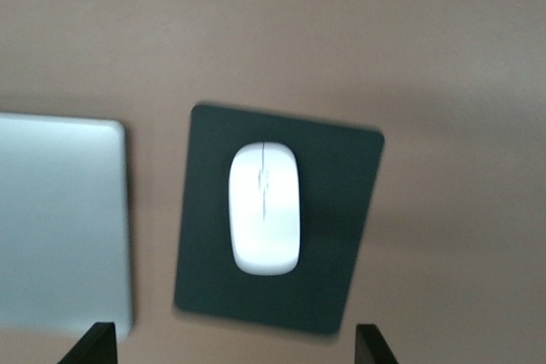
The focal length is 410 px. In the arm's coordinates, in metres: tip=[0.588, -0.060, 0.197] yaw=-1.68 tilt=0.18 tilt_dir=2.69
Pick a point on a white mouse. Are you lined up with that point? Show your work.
White mouse: at (263, 189)
Going straight down, the gripper lands at: (260, 215)
Gap right in the picture ≈ 0.002 m
Gap up in the picture ≈ 0.020 m
Picture right, in the arm's axes = (cos(yaw), sin(yaw)) = (cos(-1.68), sin(-1.68)) = (-0.109, -0.994)
Picture up, in the arm's axes = (-sin(yaw), cos(yaw)) = (0.994, -0.109)
Move = gap right × picture right + gap up × picture up = 0.002 × (-0.109, -0.994) + 0.020 × (0.994, -0.109) = (0.020, -0.004) m
Target = tip + move = (0.588, -0.060) + (0.020, -0.004) = (0.608, -0.064) m
Length of the move = √(0.020² + (-0.004)²) = 0.02040 m
Lined up (within 0.02 m)? 0.02040 ≥ 0.02, so no
